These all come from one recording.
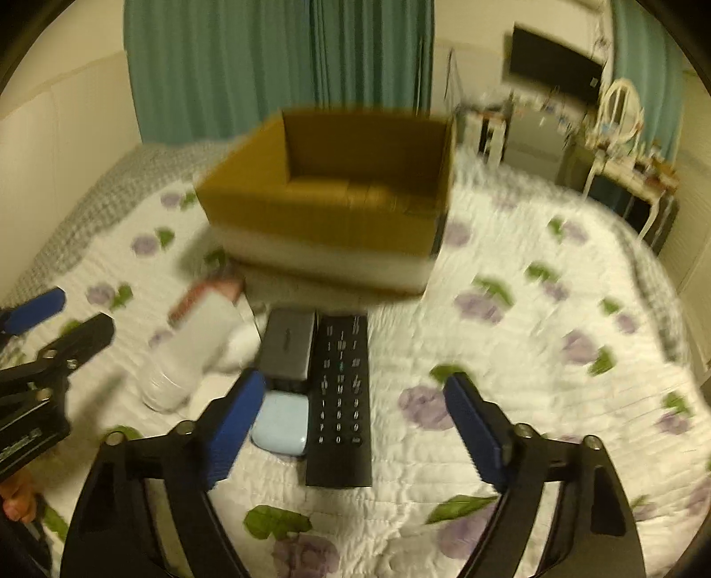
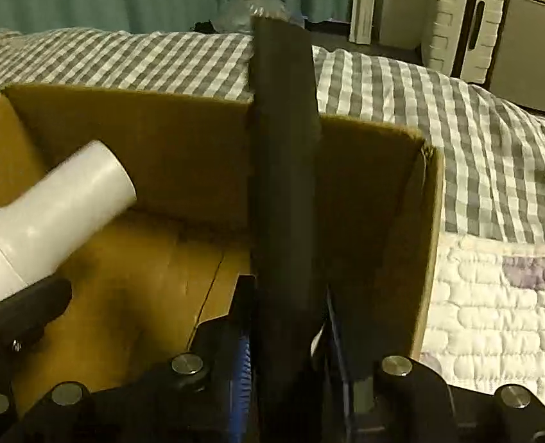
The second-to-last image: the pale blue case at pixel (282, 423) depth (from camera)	0.175 m.
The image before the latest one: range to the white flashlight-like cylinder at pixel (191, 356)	0.150 m.
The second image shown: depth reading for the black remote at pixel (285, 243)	0.097 m.
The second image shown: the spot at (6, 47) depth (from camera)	0.447 m.
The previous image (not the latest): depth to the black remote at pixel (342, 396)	0.183 m.
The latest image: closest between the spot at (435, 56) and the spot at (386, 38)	The spot at (435, 56).
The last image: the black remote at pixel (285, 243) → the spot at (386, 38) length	2.076 m.
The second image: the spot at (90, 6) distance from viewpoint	1.135 m.
